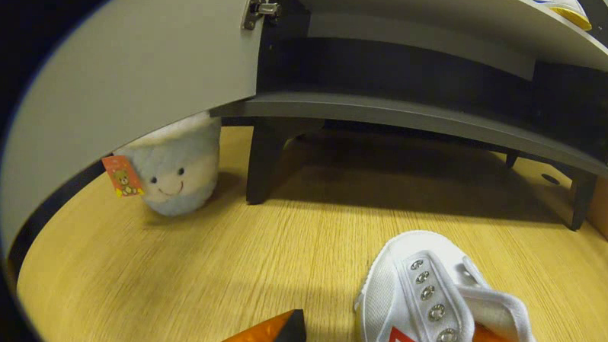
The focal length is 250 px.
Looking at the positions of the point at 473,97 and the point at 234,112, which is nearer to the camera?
the point at 234,112

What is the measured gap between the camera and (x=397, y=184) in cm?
31.4

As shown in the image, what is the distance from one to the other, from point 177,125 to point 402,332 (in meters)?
0.254

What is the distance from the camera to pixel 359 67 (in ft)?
1.326

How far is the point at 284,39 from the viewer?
0.979ft

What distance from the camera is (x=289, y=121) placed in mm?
241

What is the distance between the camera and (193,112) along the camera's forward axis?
150 millimetres

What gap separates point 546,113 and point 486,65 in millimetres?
157

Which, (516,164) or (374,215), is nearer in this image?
(374,215)

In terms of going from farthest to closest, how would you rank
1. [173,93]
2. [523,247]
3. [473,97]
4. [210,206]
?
[473,97] → [210,206] → [523,247] → [173,93]

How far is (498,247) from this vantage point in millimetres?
181

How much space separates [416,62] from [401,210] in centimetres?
31.8

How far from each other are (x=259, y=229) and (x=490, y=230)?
0.259m

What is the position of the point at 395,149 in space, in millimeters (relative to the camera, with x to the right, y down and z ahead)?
(174, -51, 445)

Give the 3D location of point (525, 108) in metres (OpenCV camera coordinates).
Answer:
(0.441, -0.181, 0.340)

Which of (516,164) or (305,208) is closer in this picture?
(305,208)

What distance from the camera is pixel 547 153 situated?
0.503 ft

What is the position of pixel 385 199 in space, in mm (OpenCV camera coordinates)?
(99, 38, 281)

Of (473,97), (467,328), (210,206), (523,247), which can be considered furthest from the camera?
(473,97)

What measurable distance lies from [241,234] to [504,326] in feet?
0.759

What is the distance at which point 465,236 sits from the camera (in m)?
0.205

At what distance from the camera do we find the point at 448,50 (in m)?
0.343

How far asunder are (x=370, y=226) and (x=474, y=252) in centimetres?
11.2
